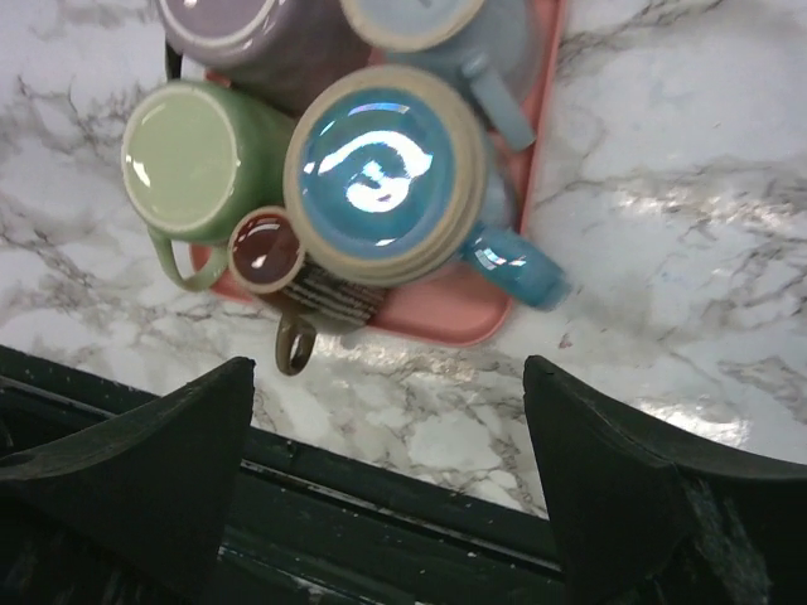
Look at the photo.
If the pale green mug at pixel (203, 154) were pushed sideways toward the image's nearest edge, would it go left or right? left
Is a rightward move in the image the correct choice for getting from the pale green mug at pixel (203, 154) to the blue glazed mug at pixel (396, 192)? yes
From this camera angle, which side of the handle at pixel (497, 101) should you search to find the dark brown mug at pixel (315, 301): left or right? left
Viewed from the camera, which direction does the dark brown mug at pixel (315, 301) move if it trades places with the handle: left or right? right
